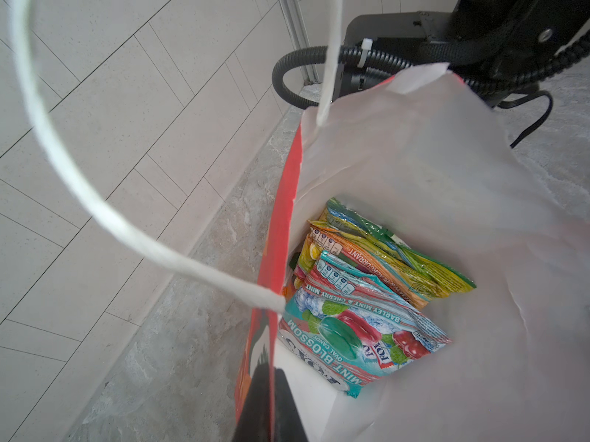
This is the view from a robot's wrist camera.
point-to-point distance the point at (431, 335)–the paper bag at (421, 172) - 16 cm
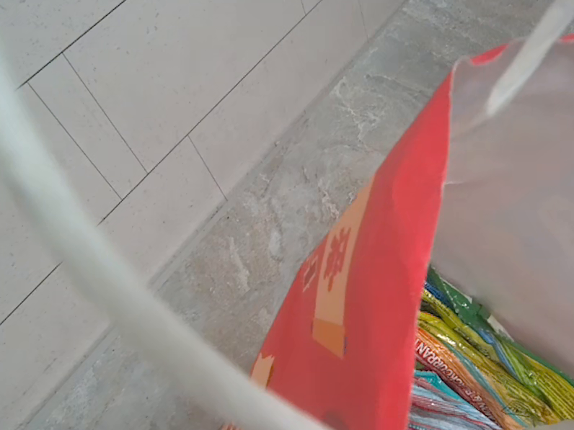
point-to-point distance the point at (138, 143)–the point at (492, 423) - 42 cm
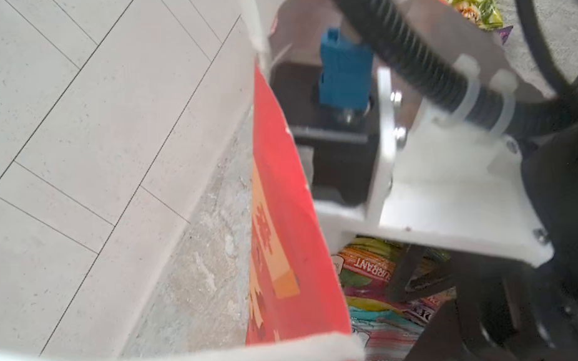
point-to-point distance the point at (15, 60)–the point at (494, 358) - 55 cm
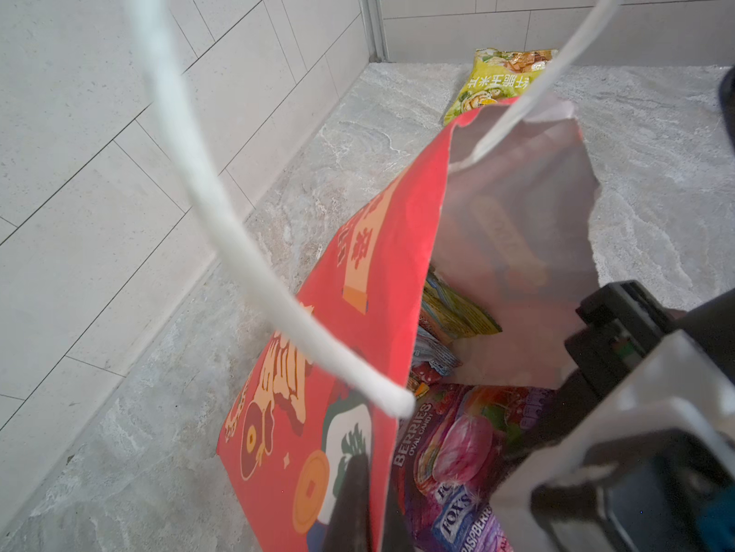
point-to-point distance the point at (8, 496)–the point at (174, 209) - 40 cm
